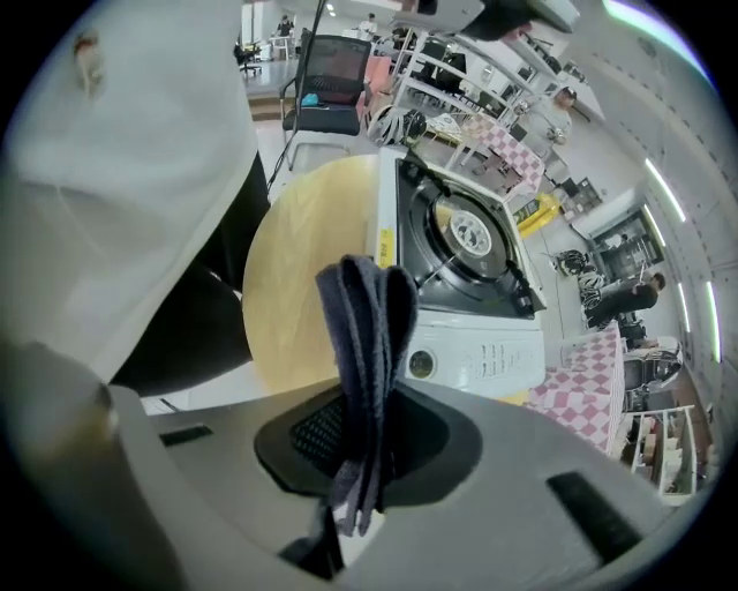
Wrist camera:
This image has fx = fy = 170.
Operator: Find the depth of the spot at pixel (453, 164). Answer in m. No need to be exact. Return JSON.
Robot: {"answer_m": 1.85}
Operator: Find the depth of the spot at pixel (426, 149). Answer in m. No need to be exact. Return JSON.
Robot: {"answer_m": 1.79}
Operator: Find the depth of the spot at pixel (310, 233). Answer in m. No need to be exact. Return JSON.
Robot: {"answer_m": 0.23}
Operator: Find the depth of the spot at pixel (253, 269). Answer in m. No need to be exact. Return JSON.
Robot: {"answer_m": 0.21}
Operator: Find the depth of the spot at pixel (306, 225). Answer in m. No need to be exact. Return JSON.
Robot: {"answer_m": 0.23}
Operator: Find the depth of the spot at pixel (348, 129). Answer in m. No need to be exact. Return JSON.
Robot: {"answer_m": 0.86}
